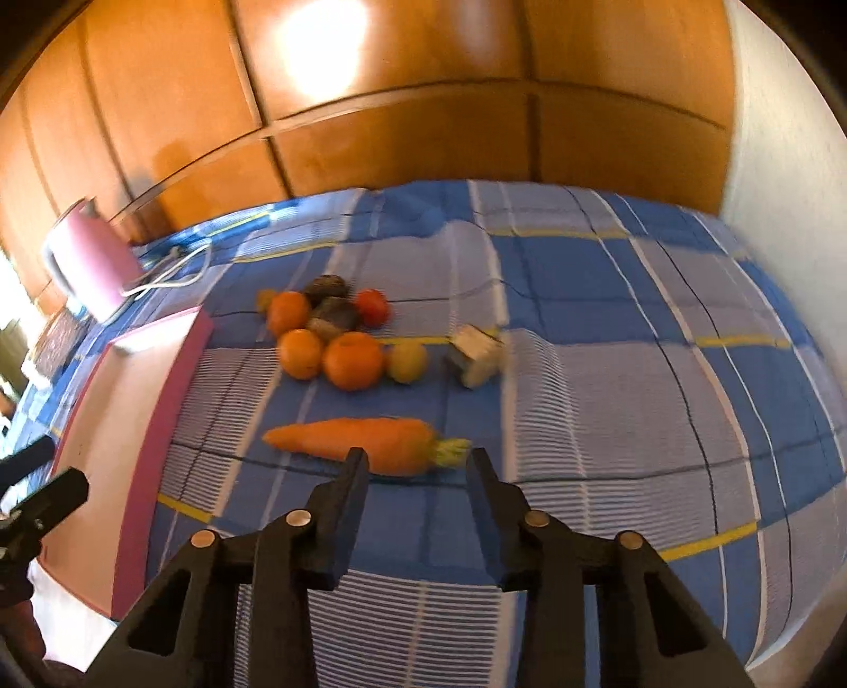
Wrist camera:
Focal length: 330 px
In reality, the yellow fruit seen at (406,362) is 1 inch wide.
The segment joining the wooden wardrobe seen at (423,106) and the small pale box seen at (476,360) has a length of 15 inches.
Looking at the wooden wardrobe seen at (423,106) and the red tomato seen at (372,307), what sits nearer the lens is the red tomato.
